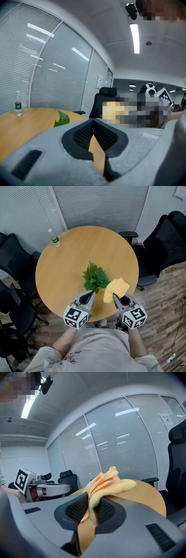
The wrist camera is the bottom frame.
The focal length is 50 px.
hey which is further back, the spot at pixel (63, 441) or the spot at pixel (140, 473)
the spot at pixel (63, 441)

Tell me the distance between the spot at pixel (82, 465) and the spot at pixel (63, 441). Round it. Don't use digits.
one hundred centimetres

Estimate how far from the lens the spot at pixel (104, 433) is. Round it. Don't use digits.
one hundred three centimetres

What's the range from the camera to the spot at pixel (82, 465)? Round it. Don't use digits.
one hundred thirty-two centimetres

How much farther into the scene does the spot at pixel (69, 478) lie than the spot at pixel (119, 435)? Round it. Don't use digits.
forty-two centimetres

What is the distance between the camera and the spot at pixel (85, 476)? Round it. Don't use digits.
one hundred thirty-two centimetres

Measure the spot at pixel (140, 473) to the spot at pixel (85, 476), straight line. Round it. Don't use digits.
one hundred eighteen centimetres

